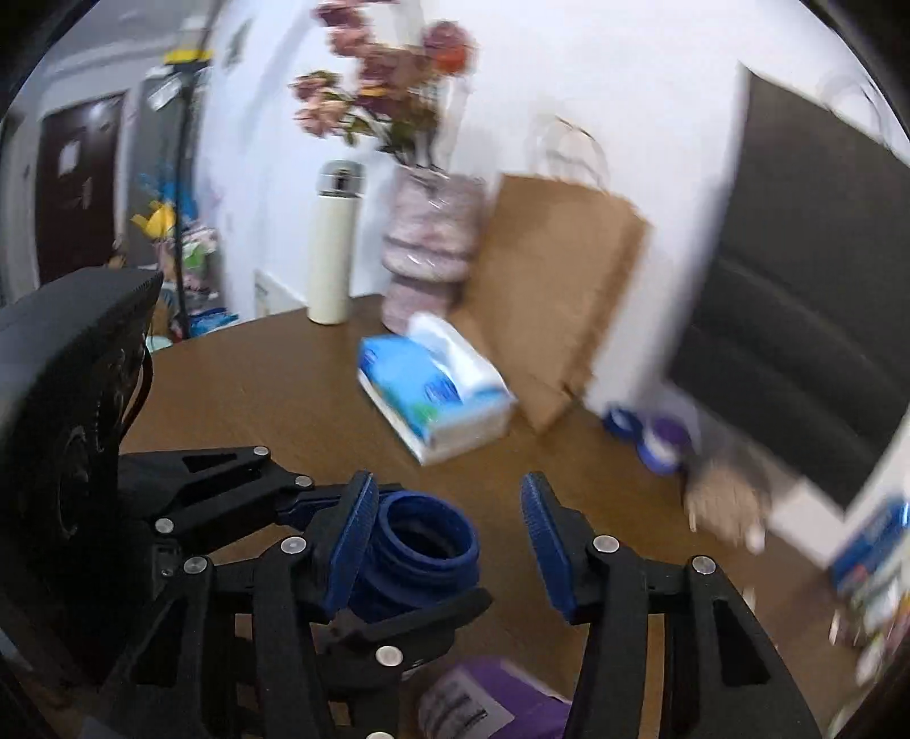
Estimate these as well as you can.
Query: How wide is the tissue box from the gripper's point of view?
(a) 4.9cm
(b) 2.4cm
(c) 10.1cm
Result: c
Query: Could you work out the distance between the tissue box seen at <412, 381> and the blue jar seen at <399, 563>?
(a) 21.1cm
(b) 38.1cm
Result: a
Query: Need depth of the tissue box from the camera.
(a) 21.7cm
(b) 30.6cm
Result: b
